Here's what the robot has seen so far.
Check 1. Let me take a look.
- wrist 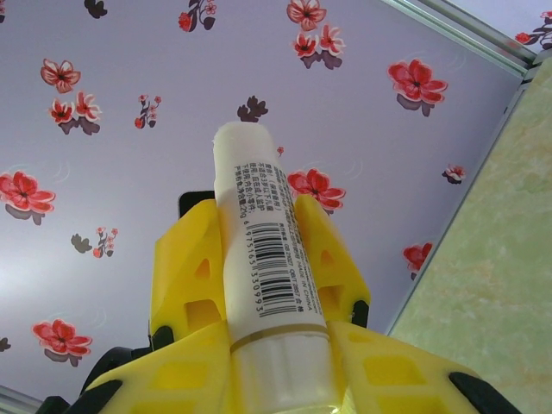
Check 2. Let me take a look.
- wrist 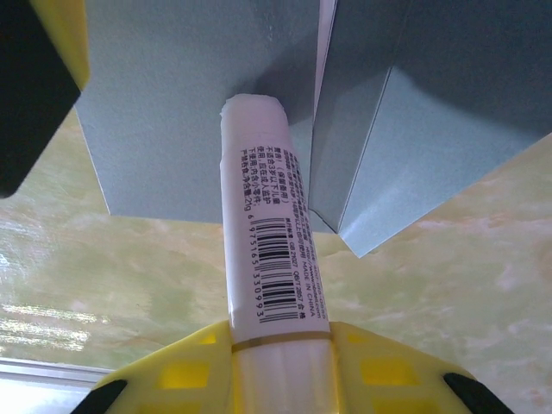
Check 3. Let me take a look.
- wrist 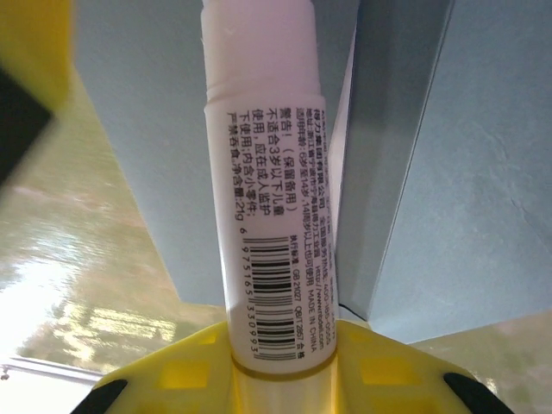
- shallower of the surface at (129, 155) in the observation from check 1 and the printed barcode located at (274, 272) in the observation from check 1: printed barcode located at (274, 272) in the observation from check 1
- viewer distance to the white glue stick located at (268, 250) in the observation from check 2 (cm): 7.9
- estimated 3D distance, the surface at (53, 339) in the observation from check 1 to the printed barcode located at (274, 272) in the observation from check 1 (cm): 79.9
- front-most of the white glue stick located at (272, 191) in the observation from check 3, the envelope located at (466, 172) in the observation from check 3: white glue stick
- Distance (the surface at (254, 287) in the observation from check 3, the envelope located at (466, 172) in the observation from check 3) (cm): 8.8
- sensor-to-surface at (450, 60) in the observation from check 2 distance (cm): 10.6
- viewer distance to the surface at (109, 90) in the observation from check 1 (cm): 61.5
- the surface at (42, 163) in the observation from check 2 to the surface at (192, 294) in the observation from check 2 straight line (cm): 11.1
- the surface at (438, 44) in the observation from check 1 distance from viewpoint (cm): 61.8
